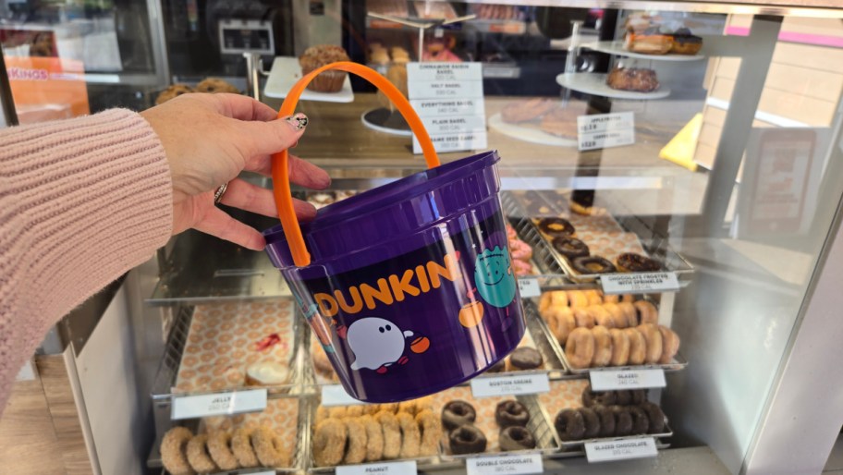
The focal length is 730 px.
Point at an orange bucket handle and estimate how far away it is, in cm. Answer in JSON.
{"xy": [283, 155], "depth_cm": 67.3}
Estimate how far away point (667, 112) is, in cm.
120.9
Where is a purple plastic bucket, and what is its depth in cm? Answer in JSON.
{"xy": [409, 281], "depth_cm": 66.8}
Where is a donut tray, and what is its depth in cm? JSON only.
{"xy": [584, 371], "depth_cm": 122.0}
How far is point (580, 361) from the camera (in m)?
1.229
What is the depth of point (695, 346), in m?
1.321
